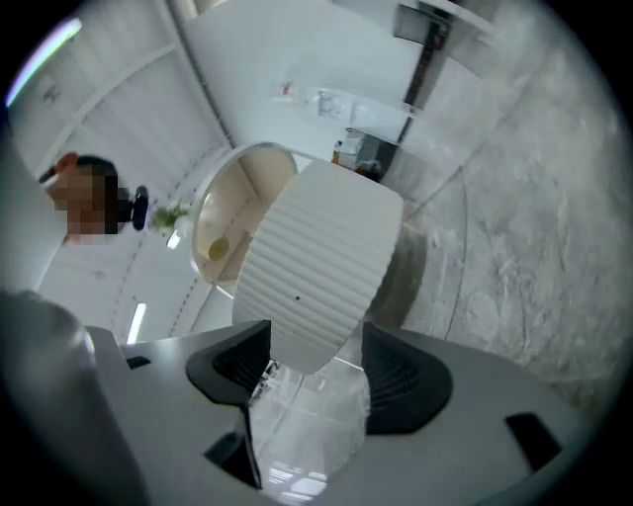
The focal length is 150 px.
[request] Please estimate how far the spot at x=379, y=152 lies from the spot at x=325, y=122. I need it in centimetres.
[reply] 87.0
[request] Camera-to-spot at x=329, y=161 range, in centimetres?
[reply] 191.5
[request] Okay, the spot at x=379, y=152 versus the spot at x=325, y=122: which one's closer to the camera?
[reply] spot at x=379, y=152
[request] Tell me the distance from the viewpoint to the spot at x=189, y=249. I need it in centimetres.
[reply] 32.7
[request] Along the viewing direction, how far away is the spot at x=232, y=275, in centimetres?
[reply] 56.0
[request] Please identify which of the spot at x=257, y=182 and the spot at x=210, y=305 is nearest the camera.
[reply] spot at x=257, y=182
